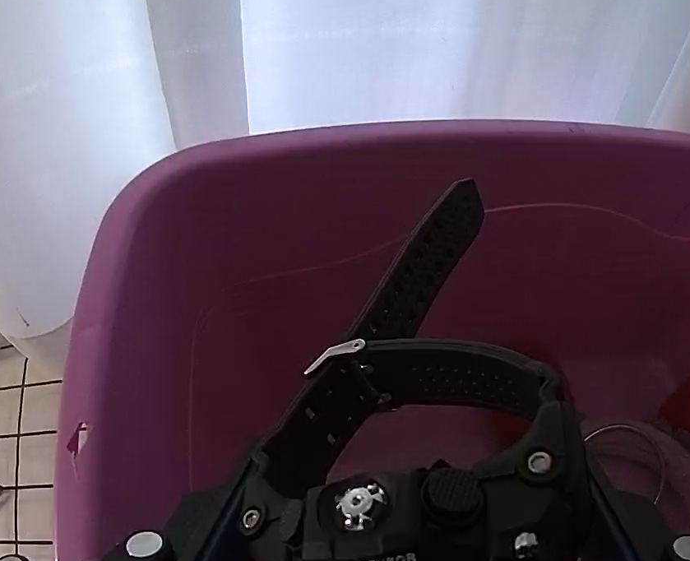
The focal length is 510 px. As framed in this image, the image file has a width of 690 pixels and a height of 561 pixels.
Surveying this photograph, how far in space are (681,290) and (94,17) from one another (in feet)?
1.269

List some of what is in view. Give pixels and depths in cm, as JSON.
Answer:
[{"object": "open purple tub", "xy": [502, 154], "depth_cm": 19.6}]

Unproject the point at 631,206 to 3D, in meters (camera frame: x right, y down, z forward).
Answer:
(0.143, -0.040, 0.224)

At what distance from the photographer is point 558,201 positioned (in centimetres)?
21.8

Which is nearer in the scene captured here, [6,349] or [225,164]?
[225,164]

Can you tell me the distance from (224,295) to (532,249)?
15.0cm

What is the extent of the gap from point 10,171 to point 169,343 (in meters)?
0.129

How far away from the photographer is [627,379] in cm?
31.8

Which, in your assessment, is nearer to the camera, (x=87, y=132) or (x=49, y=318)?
(x=87, y=132)

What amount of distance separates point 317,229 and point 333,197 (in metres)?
0.017

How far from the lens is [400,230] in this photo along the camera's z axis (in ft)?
0.717

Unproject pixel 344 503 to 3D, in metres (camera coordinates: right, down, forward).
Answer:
(-0.001, 0.035, 0.076)

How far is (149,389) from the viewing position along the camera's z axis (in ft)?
0.504

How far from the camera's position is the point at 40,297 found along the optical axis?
0.257 m

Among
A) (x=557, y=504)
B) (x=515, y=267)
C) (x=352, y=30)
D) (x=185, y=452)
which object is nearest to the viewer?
(x=557, y=504)

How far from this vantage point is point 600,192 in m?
0.216

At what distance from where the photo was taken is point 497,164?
0.200 meters

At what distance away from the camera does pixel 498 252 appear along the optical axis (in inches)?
9.38
